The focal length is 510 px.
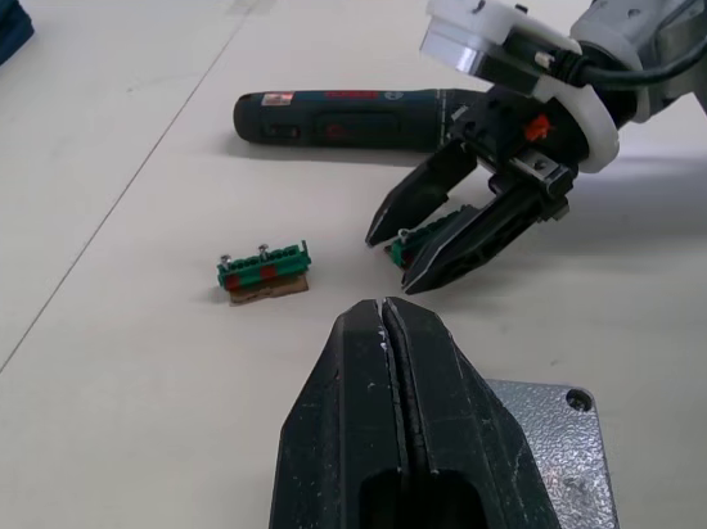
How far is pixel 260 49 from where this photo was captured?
47.2 centimetres

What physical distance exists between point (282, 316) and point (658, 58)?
0.205 metres

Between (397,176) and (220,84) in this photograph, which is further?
(220,84)

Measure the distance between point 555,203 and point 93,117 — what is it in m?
0.363

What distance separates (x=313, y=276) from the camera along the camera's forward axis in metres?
0.264

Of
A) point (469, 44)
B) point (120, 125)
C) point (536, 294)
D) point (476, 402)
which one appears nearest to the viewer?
point (476, 402)

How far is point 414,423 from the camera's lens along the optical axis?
0.204 feet

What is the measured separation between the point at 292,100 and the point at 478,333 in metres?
0.198

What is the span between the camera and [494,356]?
22.1 cm

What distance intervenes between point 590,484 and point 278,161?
0.267 metres

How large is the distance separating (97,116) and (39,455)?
29.8 cm

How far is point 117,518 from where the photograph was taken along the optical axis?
0.182 m

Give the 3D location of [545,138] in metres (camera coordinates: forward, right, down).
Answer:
(0.228, 0.085, -0.056)

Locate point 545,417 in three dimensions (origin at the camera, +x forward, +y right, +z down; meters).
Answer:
(0.152, 0.057, 0.046)

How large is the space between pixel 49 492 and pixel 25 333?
0.094 meters

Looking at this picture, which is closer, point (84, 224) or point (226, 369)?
point (226, 369)

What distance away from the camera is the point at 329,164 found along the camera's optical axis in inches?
13.18

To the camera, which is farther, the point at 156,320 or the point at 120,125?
the point at 120,125

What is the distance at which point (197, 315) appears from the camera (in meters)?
0.251

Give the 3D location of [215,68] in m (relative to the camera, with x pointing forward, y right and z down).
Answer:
(0.450, -0.124, -0.176)

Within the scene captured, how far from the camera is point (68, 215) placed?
0.316m

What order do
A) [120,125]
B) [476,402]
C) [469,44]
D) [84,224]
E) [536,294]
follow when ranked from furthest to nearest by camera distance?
[120,125], [84,224], [536,294], [469,44], [476,402]

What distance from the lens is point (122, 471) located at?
19.5 centimetres
